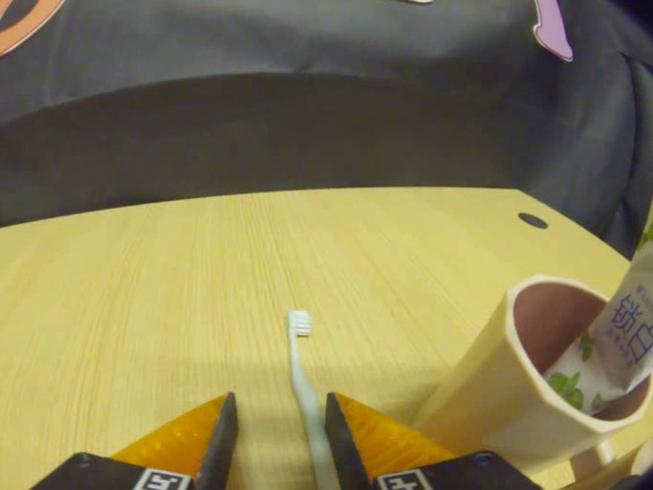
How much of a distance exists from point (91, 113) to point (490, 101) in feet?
1.918

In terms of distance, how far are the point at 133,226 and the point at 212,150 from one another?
14.3 cm

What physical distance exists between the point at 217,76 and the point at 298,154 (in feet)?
0.522

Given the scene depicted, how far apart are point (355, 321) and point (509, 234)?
0.295 metres

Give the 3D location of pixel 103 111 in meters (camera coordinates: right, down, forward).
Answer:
(-0.261, -0.194, 0.265)

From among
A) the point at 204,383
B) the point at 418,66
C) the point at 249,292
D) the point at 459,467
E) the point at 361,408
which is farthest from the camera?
the point at 418,66

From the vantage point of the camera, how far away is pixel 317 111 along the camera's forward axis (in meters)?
0.360

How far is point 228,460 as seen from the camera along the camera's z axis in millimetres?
95

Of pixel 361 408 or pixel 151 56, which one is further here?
pixel 151 56

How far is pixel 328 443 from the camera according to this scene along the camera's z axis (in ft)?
0.390

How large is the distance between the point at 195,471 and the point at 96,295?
20.3 centimetres

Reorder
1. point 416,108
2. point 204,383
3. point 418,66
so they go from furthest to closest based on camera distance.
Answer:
point 416,108, point 418,66, point 204,383

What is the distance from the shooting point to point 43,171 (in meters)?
0.272

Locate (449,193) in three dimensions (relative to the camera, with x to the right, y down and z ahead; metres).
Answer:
(0.206, -0.098, 0.474)

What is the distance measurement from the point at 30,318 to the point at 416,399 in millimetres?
304

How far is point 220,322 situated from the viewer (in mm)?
193

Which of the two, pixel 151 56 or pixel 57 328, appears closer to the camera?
pixel 57 328

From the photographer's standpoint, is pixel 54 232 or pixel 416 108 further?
pixel 416 108

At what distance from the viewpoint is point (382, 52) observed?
1.076 feet

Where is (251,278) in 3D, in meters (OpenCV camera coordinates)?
(-0.059, 0.030, 0.237)

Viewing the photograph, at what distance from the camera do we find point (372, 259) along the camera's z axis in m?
0.272

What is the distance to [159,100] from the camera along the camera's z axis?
0.284m

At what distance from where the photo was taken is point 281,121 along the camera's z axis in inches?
13.93
